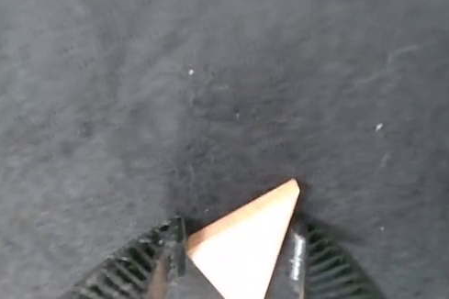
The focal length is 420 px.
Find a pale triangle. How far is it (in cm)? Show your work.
Pixel: (246, 256)
Edges: (200, 230), (277, 256)
Span in the image = sqrt((277 - 200)^2 + (256 - 230)^2) = 81 px
Physical span ≈ 2.2 cm
Depth = focal length * physical span / span in the image = 420 * 2.2 / 81 = 11.4 cm
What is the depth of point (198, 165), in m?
0.11
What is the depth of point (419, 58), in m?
0.09
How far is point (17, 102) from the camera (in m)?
0.10
